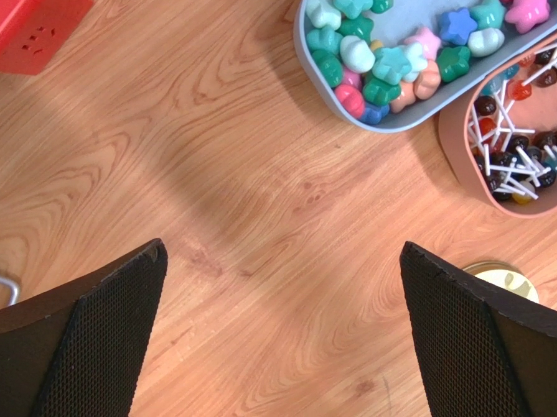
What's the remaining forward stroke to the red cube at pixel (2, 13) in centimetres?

The forward distance from the fingertips along the tool axis to the red cube at pixel (2, 13) is 10.4cm.

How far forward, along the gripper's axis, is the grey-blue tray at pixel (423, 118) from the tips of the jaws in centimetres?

The axial distance from the jaws to the grey-blue tray at pixel (423, 118) is 10.7cm.

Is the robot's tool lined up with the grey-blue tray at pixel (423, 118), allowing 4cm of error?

no

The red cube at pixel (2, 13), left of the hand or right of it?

With respect to the fingers, the red cube at pixel (2, 13) is located on the left.

